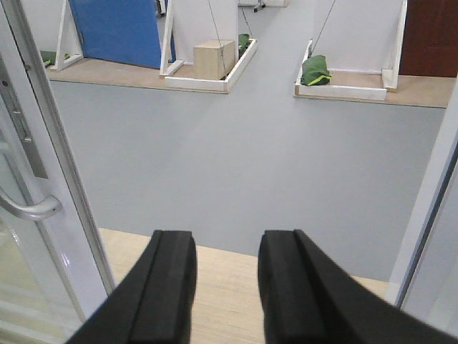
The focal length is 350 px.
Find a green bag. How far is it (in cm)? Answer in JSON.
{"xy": [315, 73], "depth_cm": 249.9}
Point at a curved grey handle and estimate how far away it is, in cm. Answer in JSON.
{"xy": [39, 211], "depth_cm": 50.8}
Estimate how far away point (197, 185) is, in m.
1.74
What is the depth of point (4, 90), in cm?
44.2
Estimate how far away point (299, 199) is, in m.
1.64
